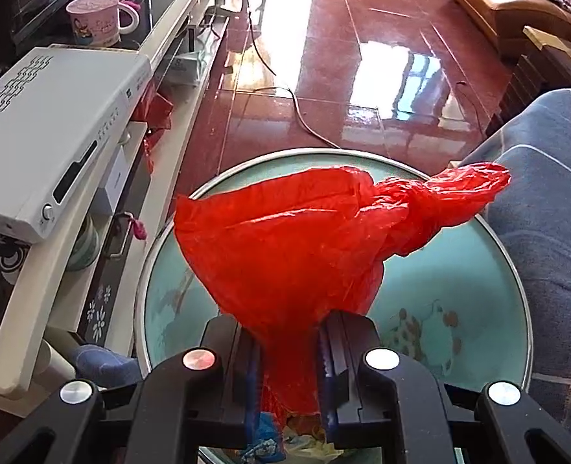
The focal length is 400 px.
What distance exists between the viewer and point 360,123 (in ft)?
4.29

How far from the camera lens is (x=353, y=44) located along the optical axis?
166.8 centimetres

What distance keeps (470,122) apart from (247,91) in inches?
34.09

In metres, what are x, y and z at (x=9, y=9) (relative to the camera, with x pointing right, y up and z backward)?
(-0.425, 0.322, -0.430)

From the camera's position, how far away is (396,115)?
1364mm

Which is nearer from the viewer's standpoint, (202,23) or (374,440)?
(374,440)

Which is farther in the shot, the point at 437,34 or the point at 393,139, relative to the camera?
the point at 437,34

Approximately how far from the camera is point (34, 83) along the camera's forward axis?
45.4 centimetres

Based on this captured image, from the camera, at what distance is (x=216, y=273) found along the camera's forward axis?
0.09 metres

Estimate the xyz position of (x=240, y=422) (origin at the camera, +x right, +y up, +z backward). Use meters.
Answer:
(-0.008, -0.035, -0.066)

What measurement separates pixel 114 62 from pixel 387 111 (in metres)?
1.09

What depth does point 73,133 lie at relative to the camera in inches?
15.87

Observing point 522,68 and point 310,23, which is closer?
point 522,68

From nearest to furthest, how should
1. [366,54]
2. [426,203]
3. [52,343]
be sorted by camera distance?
[426,203] → [52,343] → [366,54]

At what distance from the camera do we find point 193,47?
1.08m

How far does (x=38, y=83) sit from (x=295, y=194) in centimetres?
53.3

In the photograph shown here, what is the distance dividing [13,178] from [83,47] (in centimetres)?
34.5

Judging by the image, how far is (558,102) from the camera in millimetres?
339

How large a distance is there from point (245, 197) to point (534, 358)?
198 mm

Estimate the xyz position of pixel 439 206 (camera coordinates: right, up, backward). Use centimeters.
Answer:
(4.3, 0.6, -10.6)

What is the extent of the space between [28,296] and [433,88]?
161.6cm

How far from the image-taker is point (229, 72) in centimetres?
139.8

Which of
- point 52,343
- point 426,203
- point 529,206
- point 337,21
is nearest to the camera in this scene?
point 426,203
